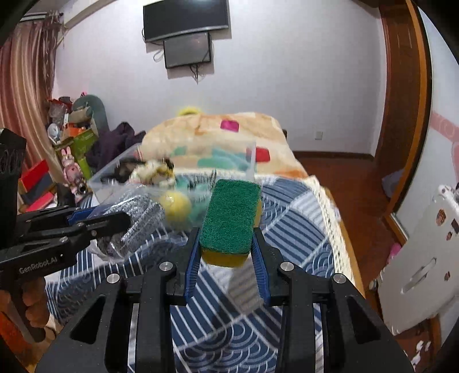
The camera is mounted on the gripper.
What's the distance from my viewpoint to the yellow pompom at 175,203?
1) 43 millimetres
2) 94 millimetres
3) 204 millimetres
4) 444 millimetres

3

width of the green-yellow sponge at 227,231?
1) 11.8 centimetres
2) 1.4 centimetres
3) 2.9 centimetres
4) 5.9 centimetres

3

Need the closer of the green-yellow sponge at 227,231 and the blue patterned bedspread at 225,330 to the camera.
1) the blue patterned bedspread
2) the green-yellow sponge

2

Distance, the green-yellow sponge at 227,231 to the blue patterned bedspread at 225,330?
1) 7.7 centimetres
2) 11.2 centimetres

2

